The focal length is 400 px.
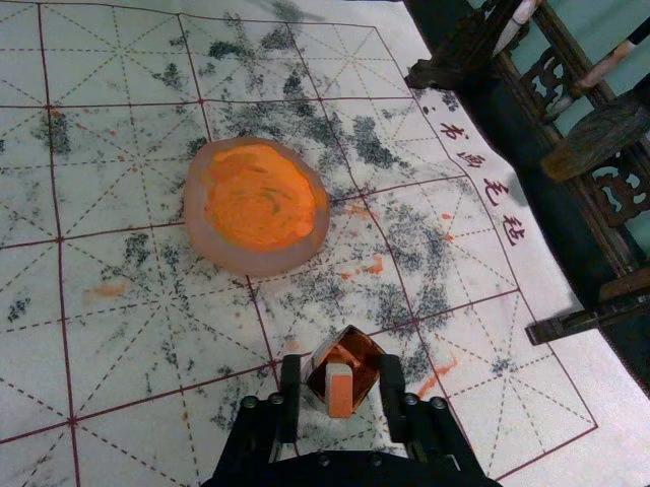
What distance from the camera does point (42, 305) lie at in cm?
20.6

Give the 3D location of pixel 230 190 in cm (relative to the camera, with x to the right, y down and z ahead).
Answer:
(-5.9, -3.4, 25.5)

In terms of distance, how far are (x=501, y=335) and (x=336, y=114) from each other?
0.214m

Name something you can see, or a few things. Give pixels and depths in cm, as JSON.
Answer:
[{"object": "orange-ended block", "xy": [339, 394], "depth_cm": 14.8}, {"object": "ink dish", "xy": [196, 228], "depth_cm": 23.8}]

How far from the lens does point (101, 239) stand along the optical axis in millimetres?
231

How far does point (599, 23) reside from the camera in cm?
37.4

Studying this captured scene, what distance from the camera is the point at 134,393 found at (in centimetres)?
19.9

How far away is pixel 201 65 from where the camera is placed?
12.44 inches

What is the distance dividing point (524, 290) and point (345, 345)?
0.177 meters

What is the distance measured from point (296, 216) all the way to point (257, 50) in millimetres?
177

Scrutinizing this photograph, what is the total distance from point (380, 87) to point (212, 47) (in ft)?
0.493

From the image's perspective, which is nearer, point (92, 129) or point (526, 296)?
point (92, 129)

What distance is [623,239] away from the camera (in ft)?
0.884

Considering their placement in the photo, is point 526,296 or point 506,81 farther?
point 506,81

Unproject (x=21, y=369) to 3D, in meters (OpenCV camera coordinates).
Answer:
(-0.145, 0.061, 0.191)

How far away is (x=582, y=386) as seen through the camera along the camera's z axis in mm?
274

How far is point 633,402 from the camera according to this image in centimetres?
27.7
